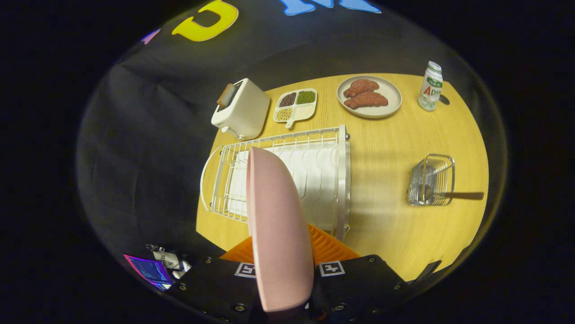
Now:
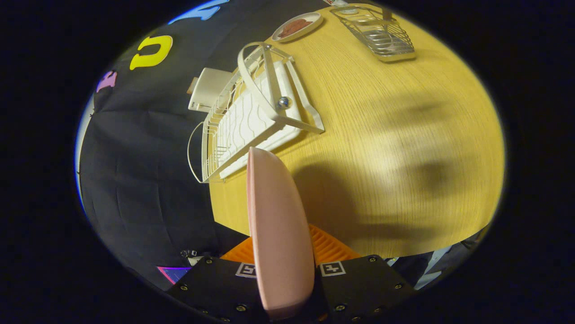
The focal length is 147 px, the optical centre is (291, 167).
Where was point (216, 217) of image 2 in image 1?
[199, 229]
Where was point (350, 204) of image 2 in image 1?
hidden
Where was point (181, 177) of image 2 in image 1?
[164, 169]
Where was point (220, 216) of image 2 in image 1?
[206, 233]
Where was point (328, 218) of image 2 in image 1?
hidden
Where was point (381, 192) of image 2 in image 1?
hidden
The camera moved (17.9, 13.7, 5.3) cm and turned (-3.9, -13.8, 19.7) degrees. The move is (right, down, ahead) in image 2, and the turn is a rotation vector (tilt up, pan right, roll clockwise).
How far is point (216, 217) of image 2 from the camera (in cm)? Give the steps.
Same point in image 1: (199, 229)
Lens distortion: too large to triangulate
Depth by eye ≈ 57.3 cm
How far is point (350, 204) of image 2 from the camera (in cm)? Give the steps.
Same point in image 1: hidden, so can't triangulate
Depth by eye ≈ 16.4 cm
